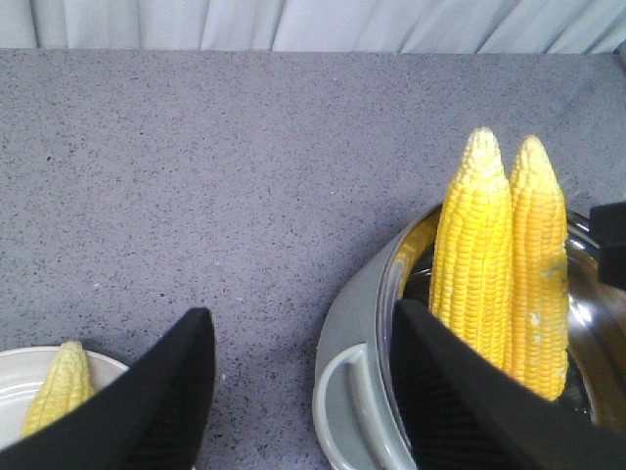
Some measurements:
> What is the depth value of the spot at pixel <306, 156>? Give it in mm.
508 mm
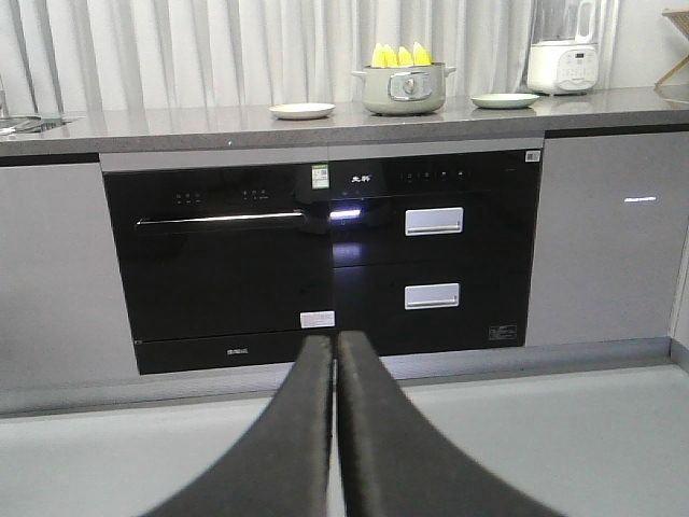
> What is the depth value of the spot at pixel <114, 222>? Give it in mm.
1440 mm
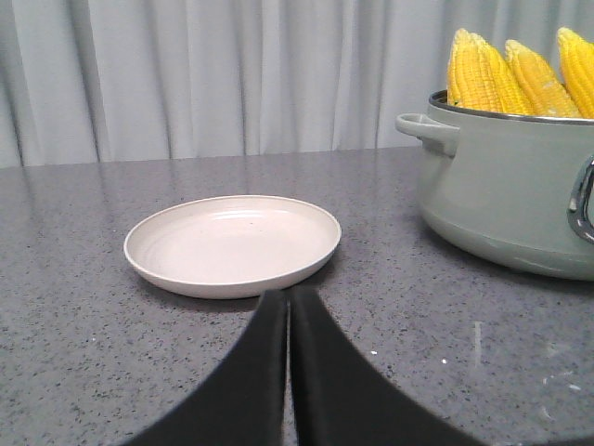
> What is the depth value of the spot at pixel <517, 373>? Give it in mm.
287 mm
